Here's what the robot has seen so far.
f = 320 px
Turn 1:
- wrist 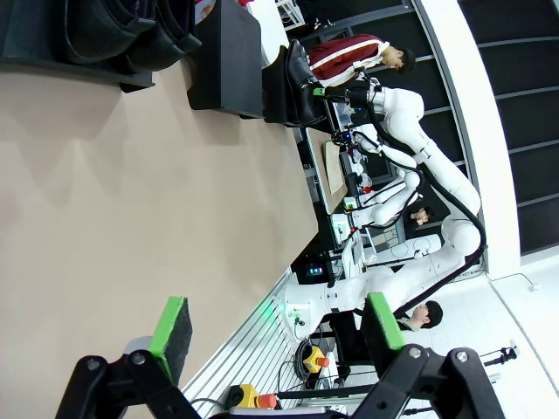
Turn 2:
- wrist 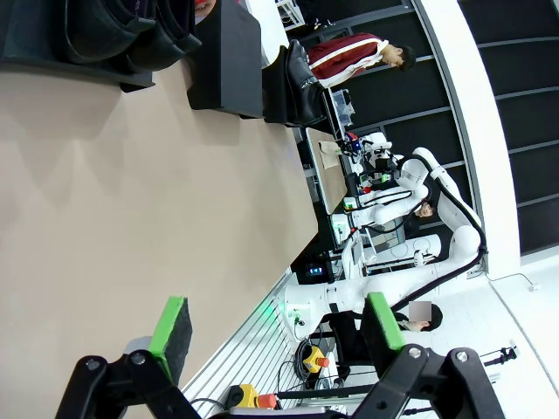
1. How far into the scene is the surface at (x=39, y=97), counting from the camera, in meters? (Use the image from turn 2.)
The depth is 0.25 m.
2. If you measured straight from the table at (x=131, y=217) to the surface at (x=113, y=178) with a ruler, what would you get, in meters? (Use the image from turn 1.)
Close to 0.05 m.
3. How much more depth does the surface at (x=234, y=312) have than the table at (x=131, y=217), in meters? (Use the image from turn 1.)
Close to 0.17 m.
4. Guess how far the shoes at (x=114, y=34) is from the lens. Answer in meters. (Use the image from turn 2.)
Estimated at 0.21 m.
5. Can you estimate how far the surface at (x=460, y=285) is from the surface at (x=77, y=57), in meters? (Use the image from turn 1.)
Roughly 5.53 m.
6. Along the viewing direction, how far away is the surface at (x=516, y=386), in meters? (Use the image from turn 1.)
It's about 2.00 m away.
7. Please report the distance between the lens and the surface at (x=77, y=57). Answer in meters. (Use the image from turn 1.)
0.22 m or so.
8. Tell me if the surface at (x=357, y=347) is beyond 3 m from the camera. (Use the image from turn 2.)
no
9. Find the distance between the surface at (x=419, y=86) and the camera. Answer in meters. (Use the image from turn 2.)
Estimated at 4.33 m.
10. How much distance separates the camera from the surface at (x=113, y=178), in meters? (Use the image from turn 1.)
Roughly 0.35 m.
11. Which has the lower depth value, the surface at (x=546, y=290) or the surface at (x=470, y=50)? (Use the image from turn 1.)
The surface at (x=546, y=290), I think.
